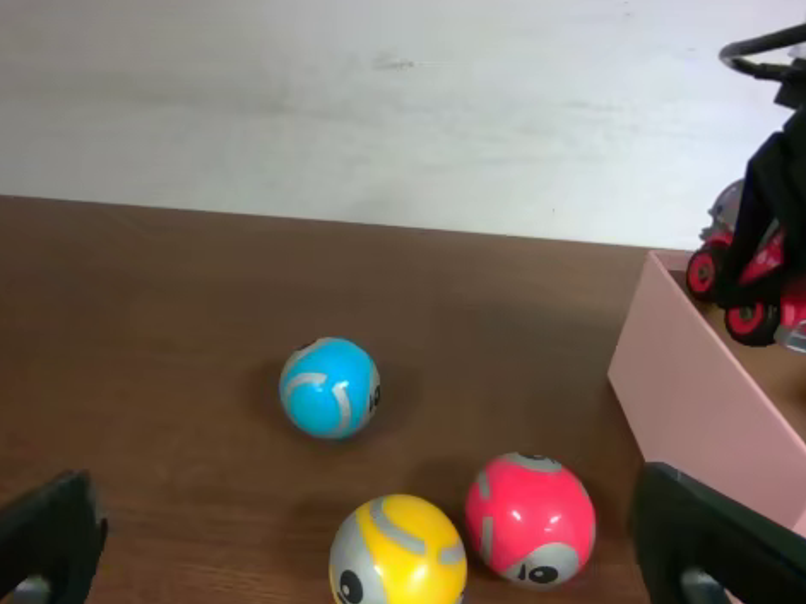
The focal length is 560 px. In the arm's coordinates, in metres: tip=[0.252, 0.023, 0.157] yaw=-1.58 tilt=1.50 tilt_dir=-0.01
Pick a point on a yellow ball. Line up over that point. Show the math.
Yellow ball: at (397, 565)
Going straight down, the gripper lands: below the picture
Error right in the picture ≈ 0.018 m
Error up in the picture ≈ 0.070 m
Picture right, in the arm's axes = (cos(yaw), sin(yaw)) = (cos(-1.58), sin(-1.58)) = (-0.009, -1.000)
Picture up, in the arm's axes = (-sin(yaw), cos(yaw)) = (1.000, -0.009)
Move = error right · picture right + error up · picture up = 0.018 · (-0.009, -1.000) + 0.070 · (1.000, -0.009) = (0.070, -0.019) m
Target = tip + move = (0.252, 0.023) + (0.070, -0.019) = (0.322, 0.004) m
Length of the move = √(0.070² + (-0.019)²) = 0.073 m
Already lined up (within 0.02 m)? 0.073 ≥ 0.02, so no
